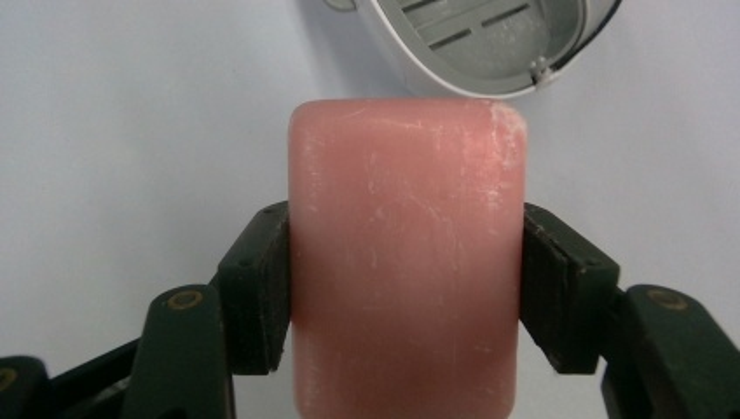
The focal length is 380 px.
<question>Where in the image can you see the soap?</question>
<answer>x=405, y=262</answer>
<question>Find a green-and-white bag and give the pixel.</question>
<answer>Not visible</answer>
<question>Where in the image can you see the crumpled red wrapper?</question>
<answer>Can't see any crumpled red wrapper</answer>
